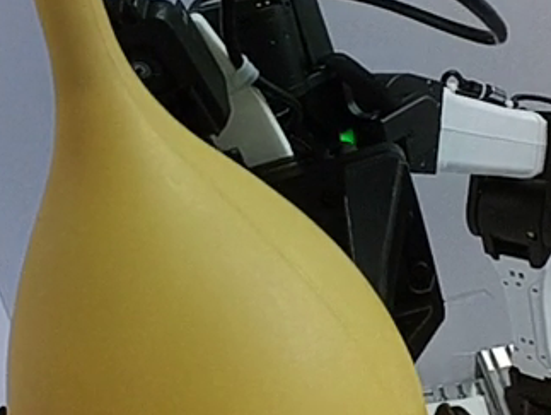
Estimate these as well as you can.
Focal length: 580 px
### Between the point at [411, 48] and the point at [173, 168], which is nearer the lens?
The point at [173, 168]

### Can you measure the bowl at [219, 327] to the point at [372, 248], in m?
About 0.133 metres

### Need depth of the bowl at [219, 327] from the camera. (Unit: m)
About 0.066 metres

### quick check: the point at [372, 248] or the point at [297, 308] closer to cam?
The point at [297, 308]

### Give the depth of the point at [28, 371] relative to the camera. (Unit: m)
About 0.069 metres

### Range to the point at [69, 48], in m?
About 0.073 metres

